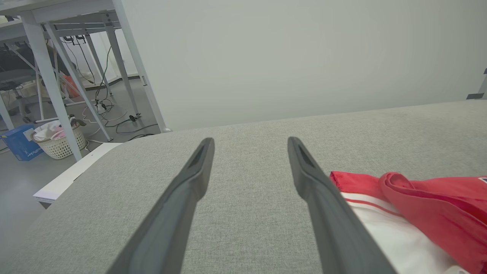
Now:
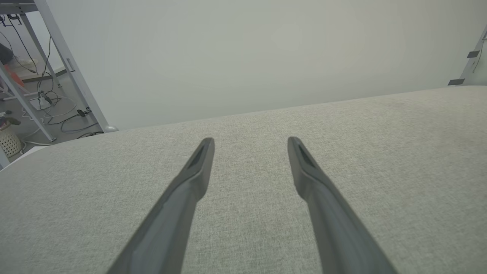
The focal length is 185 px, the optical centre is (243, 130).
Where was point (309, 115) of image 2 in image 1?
[327, 122]
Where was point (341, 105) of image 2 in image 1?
[353, 115]
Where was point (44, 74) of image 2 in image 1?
[101, 83]
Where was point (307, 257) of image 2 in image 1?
hidden
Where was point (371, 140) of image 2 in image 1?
[371, 139]
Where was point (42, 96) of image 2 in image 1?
[99, 102]
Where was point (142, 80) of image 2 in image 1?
[195, 93]
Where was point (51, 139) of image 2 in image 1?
[109, 139]
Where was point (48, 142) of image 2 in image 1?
[107, 141]
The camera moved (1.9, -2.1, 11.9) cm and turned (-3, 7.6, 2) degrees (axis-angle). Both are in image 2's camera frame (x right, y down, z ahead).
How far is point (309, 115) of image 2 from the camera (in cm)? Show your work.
Match in image 1: (327, 122)
Lens distortion: small
Without the rotation = (327, 122) rotated by (3, -7.6, -2) degrees = (299, 110)
Disparity in x = 299 - 309 = -10 px
Pixels from centre = 299 - 243 = 56 px
Depth = (focal length · move right - pixels from centre · move ahead) / disparity = (185 · 1.9 - 56 · 11.9) / (-10) = (351.5 - 666.4) / (-10) = -314.9 / (-10) = 31.5 cm
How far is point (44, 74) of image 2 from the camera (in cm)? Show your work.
Match in image 1: (101, 83)
Lens distortion: too large to triangulate
Depth ≈ 176.9 cm
